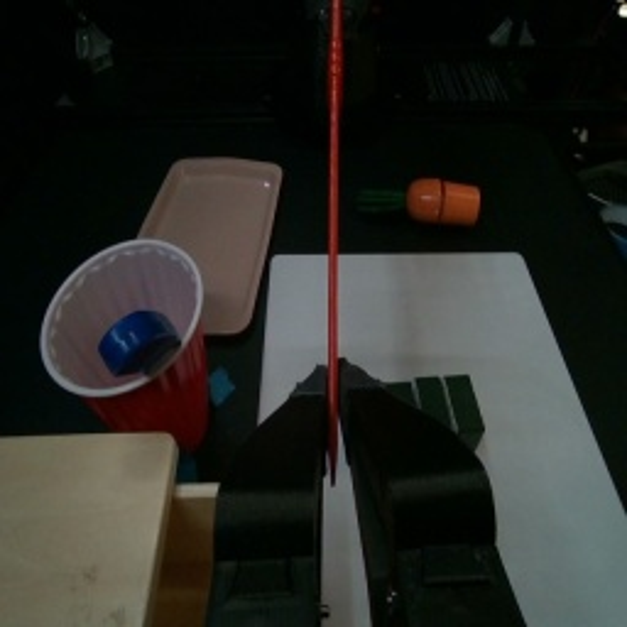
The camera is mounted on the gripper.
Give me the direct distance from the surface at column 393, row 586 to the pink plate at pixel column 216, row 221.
38.1 cm.
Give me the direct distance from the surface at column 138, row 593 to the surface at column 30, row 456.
9.1 cm.
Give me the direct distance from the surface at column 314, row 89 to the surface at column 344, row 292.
23.9 cm.
